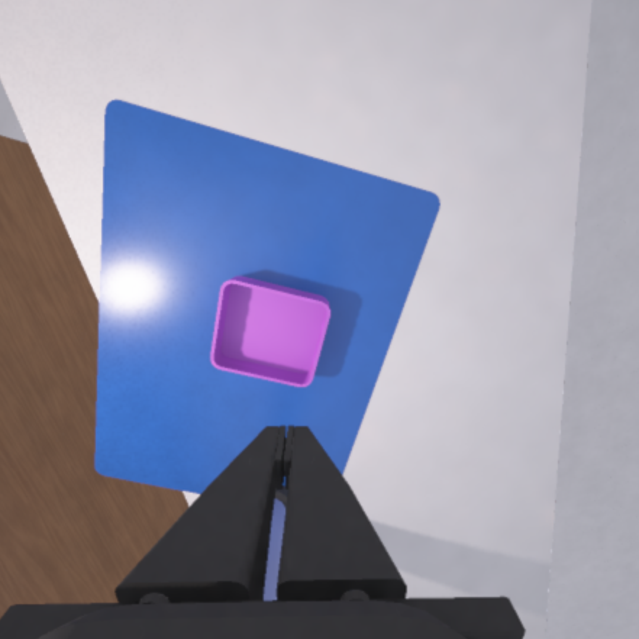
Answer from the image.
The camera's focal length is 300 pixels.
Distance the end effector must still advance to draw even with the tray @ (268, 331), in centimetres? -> About 30.7 centimetres
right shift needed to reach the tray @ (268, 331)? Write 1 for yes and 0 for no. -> 0
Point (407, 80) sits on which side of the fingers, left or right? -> Right
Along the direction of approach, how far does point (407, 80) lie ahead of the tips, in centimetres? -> About 31.5 centimetres
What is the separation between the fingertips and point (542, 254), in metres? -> About 0.440 metres
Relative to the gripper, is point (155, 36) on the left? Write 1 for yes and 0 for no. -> 1
